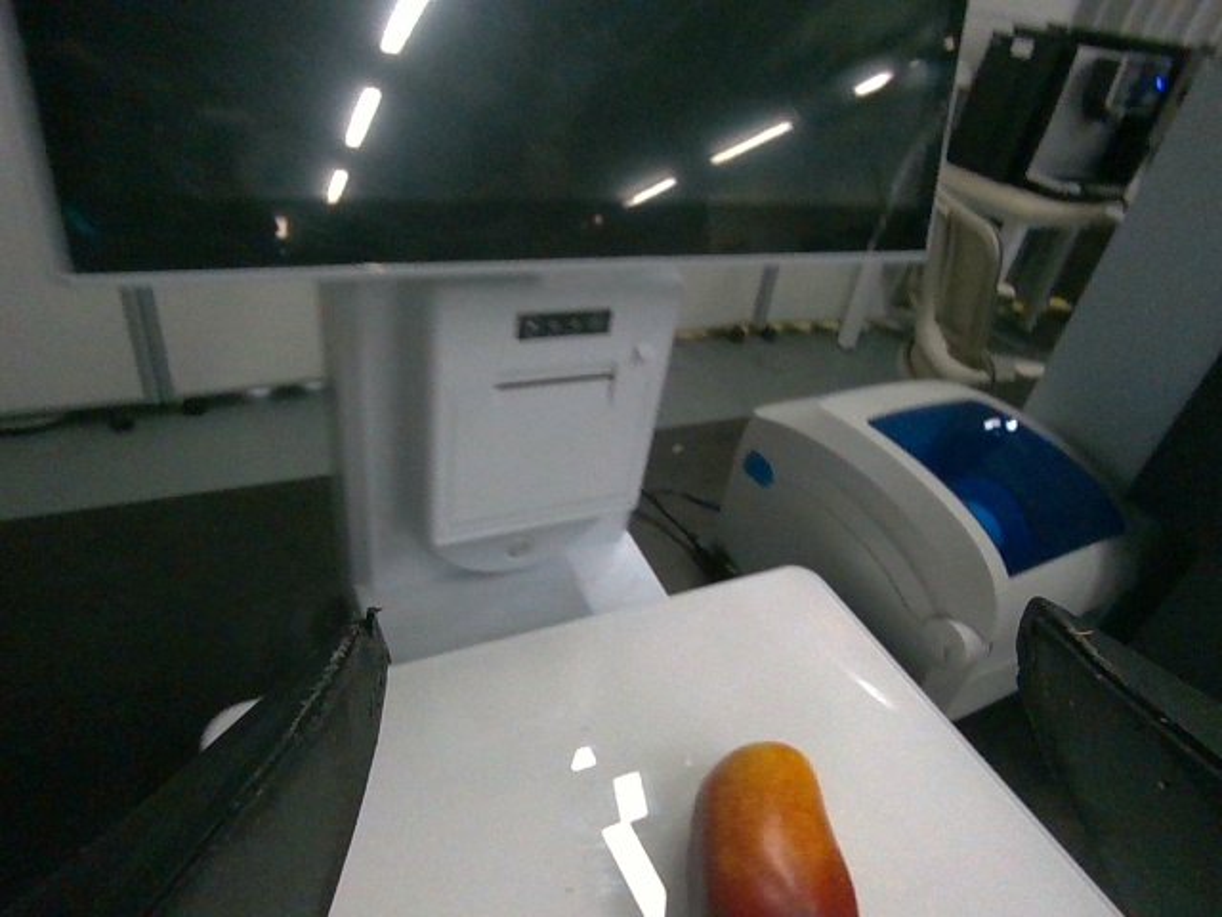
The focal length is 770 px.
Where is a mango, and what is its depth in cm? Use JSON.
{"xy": [766, 858], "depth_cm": 28.2}
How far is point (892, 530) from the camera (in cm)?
44.5
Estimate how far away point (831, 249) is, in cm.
36.3
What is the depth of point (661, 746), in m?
0.381
